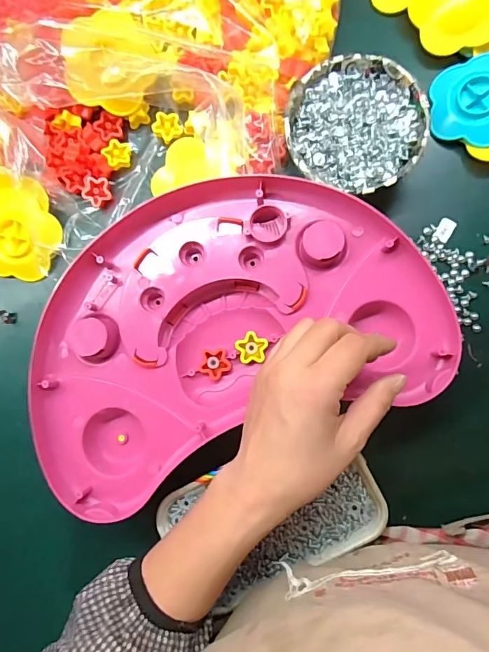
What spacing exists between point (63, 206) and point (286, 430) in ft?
0.96

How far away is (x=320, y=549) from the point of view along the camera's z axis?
1.144ft

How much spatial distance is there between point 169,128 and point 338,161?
158mm

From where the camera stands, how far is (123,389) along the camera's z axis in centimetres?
35.7

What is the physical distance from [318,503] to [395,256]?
0.700 ft

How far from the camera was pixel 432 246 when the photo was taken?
37.4 cm

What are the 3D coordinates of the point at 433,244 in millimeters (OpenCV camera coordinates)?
(167, -72, 375)

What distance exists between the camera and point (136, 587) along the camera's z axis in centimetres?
28.0

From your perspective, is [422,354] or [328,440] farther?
[422,354]

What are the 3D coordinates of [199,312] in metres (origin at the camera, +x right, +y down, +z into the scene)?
(-0.040, -0.012, 0.376)

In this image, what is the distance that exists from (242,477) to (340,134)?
0.29 m

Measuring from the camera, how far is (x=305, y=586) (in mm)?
270

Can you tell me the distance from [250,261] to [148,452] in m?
0.18

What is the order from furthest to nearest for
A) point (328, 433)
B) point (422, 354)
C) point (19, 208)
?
point (19, 208) > point (422, 354) > point (328, 433)

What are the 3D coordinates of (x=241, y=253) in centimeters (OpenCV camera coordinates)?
(-0.3, -6.1, 35.8)

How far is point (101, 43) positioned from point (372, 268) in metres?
0.30

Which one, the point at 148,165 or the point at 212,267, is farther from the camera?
the point at 148,165

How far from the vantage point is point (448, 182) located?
0.38m

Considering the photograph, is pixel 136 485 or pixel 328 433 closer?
pixel 328 433

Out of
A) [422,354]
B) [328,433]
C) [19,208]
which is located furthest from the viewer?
[19,208]

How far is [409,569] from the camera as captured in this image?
26.2 centimetres

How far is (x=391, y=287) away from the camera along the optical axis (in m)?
0.34

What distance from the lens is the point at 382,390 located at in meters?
0.28
